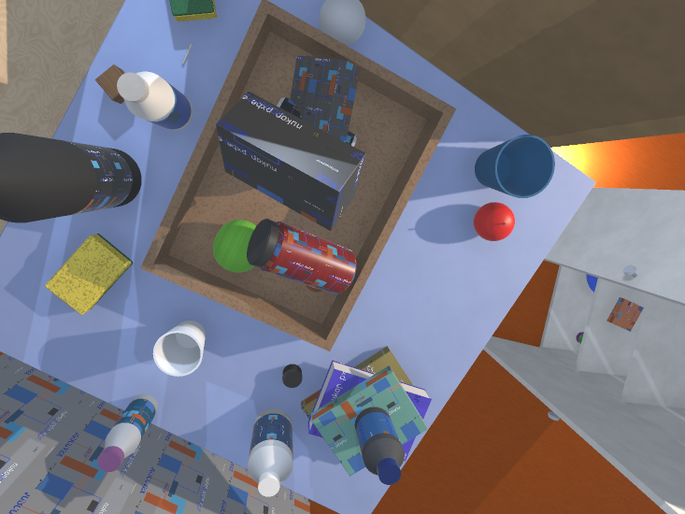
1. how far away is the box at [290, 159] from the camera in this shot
0.487 m
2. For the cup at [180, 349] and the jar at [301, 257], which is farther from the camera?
the cup
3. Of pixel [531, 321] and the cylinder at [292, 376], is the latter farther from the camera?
nope
